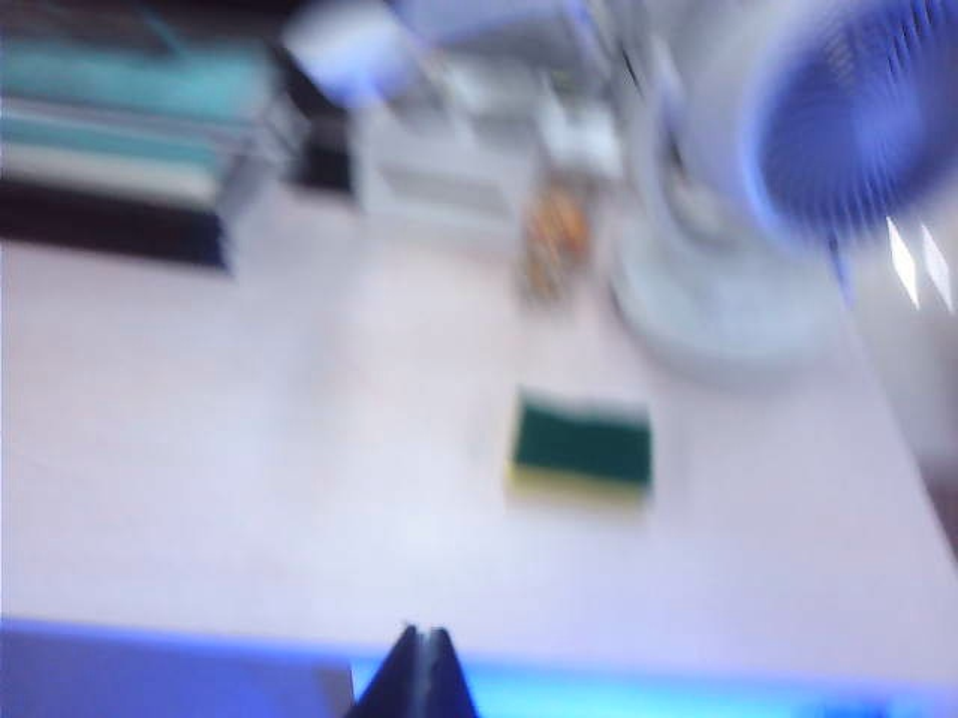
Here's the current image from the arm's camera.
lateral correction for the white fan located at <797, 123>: Right.
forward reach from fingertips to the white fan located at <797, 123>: 38.7 centimeters.
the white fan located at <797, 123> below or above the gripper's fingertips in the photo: Above.
